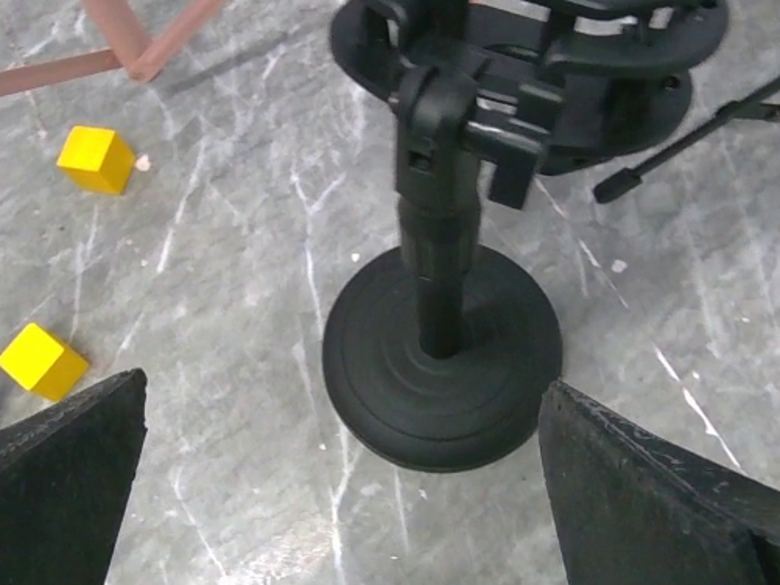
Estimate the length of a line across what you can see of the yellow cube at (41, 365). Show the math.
Actual span ≈ 2.6 cm
Endpoints: (24, 386), (62, 340)
Apparent span = sqrt((62 - 24)^2 + (386 - 340)^2) = 60 px
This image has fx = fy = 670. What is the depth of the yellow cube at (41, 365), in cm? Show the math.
Depth = focal length * actual span / apparent span = 670 * 2.6 / 60 = 29.0 cm
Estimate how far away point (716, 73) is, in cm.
35.5
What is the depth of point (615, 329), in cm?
31.3
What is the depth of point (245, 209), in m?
0.357
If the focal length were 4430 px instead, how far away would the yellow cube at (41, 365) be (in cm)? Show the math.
Depth = focal length * actual span / apparent span = 4430 * 2.6 / 60 = 192.0 cm
